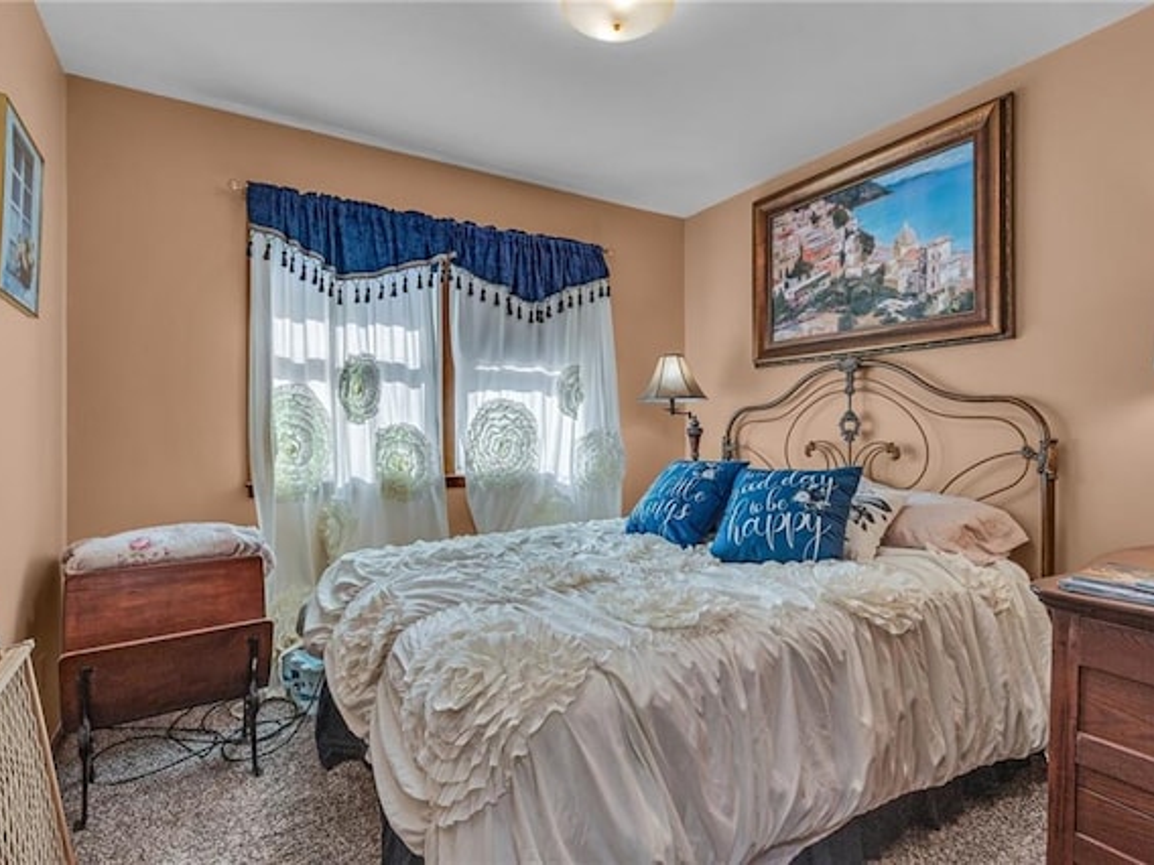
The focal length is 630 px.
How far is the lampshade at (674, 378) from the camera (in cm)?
336.5
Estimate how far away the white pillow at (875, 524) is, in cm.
221.1
